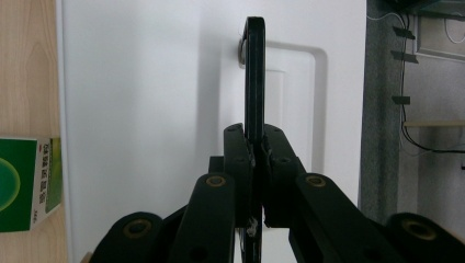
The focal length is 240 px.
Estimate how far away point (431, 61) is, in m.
1.403
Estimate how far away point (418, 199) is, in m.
1.392
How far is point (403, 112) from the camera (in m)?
1.335
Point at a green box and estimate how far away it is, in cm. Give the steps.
Location: (31, 179)
Opposite edges: (31, 138), (31, 228)
Apparent size = 228 - 138 = 90 px
Physical size ≈ 8.4 cm
Depth = focal length × physical size / apparent size = 240 × 8.4 / 90 = 22.4 cm
